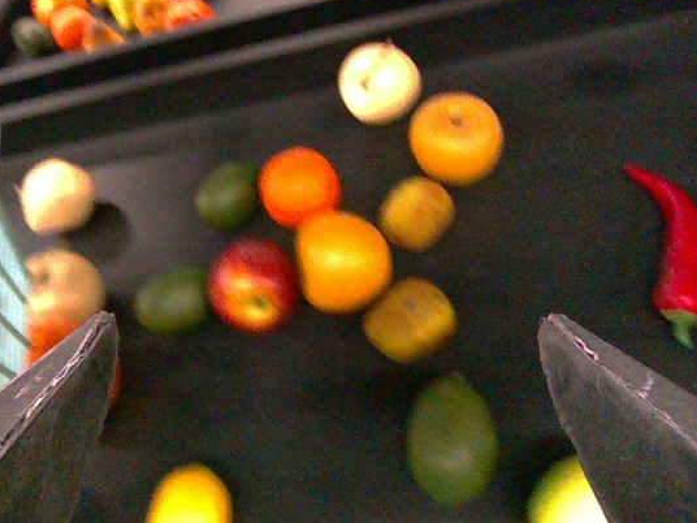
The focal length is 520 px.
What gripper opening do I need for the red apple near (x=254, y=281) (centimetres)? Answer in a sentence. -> From the image, the width of the red apple near (x=254, y=281) is estimated at 7.8 centimetres.
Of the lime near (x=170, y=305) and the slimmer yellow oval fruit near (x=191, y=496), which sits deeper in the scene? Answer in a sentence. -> Of the pair the lime near (x=170, y=305) and the slimmer yellow oval fruit near (x=191, y=496), the one farther out is the lime.
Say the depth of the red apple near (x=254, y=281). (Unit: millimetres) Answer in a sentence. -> In this image, the depth of the red apple near (x=254, y=281) is roughly 427 millimetres.
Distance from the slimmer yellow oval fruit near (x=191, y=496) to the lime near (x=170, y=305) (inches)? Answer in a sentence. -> The real-world distance between the lime near (x=170, y=305) and the slimmer yellow oval fruit near (x=191, y=496) is approximately 6.3 inches.
